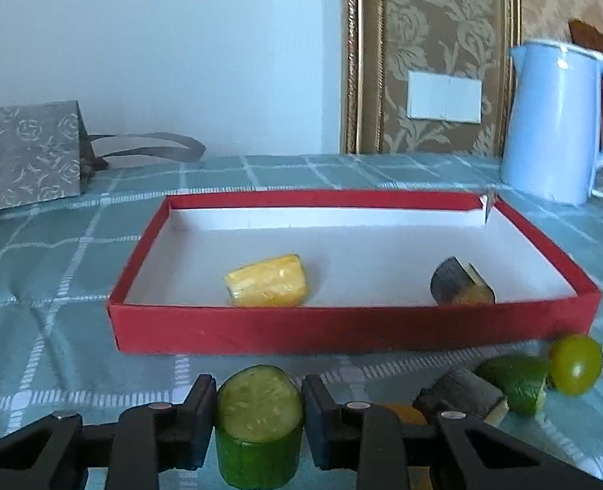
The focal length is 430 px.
(1) The red tray @ 350,327 is it farther from camera than the blue kettle @ 560,121? (yes/no)
Solution: no
(2) between the green wedge @ 516,386 and the green cucumber chunk @ 260,426 which is further from camera
Solution: the green wedge
(3) Could you check which is nearer to the camera, the surface at 36,39 or the surface at 18,348?
Solution: the surface at 18,348
(4) Estimate depth: the surface at 440,206.
Solution: about 16.1 in
(5) Tell me how far into the scene the surface at 100,187 sits, measured from the camera.
Solution: about 19.9 in
